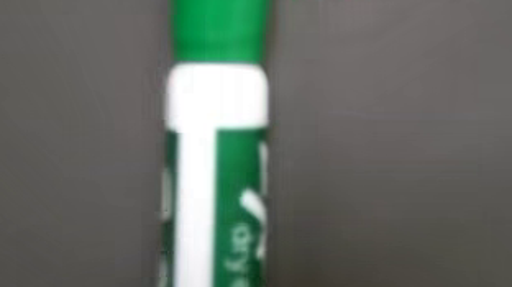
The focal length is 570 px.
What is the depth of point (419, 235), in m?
0.118
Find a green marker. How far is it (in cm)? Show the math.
Pixel: (219, 194)
Endpoints: (162, 187), (266, 191)
Size in pixels = √((266 - 162)² + (191 - 187)²) = 104 px
Physical size ≈ 1.9 cm
Distance from the camera = focal length · physical size / size in pixels = 570 · 1.9 / 104 = 10.4 cm
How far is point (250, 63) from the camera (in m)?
0.107
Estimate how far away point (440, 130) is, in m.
0.117
